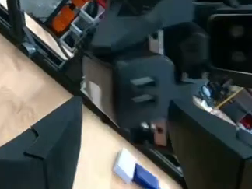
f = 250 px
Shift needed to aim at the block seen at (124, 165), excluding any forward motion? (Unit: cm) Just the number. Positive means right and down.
[+3.4, +27.1]
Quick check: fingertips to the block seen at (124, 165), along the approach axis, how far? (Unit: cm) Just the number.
26.1
